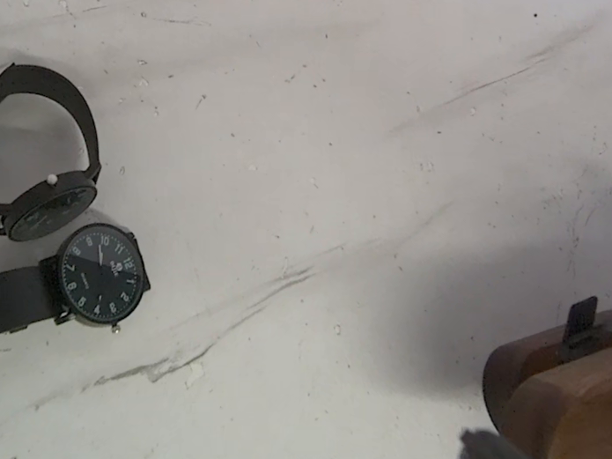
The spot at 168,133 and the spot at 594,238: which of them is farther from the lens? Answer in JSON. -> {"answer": "spot at 594,238"}
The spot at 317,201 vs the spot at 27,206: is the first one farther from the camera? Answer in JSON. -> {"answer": true}
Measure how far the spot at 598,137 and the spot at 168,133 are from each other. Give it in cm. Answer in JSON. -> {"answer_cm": 30.1}
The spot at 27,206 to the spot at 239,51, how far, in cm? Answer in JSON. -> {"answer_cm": 15.2}
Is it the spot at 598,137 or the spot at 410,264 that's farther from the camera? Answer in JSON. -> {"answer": "spot at 598,137"}
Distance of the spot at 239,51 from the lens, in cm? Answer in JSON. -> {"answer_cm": 31.8}
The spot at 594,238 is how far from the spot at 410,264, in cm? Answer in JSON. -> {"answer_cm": 14.0}
